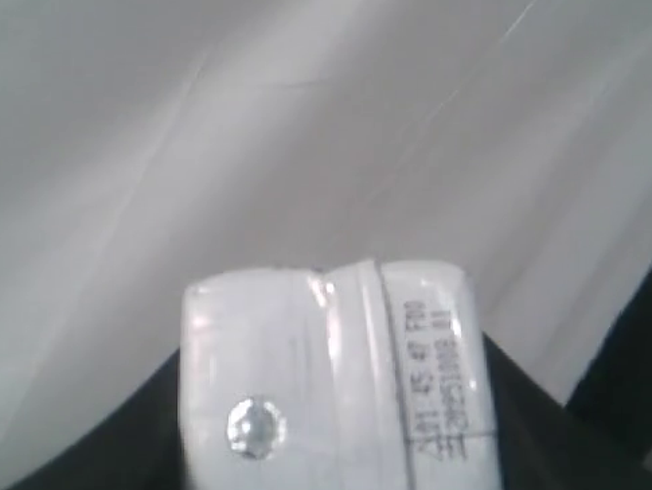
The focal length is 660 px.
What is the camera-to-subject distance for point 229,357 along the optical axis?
0.300 ft

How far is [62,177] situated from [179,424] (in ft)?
1.301

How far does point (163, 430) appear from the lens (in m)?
0.086

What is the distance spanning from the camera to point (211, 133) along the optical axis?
1.573 ft

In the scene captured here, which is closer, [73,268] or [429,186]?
[73,268]

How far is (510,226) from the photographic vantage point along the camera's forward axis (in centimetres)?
65.7

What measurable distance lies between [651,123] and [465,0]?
293 mm

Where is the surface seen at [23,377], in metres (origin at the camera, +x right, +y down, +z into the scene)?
(-0.216, 0.094, 0.486)

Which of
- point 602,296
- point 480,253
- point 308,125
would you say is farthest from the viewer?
point 602,296

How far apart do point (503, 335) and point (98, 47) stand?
493 mm

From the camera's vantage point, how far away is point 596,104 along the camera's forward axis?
653 millimetres

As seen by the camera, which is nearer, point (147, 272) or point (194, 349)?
point (194, 349)

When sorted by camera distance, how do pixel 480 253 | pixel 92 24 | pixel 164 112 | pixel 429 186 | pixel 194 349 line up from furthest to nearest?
pixel 480 253 → pixel 429 186 → pixel 164 112 → pixel 92 24 → pixel 194 349

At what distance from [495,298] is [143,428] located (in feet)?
2.068

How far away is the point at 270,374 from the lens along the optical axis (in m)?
0.090

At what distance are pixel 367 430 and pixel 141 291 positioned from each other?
43.7cm

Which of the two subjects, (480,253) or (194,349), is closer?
(194,349)

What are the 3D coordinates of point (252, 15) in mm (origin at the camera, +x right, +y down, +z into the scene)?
(-53, -163, 462)

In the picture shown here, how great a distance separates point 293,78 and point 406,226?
7.05 inches

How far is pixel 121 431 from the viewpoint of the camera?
0.086 m

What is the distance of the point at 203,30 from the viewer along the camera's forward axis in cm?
45.2

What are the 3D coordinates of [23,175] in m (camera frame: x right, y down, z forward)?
(-0.199, -0.046, 0.437)

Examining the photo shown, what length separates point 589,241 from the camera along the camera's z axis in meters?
0.721
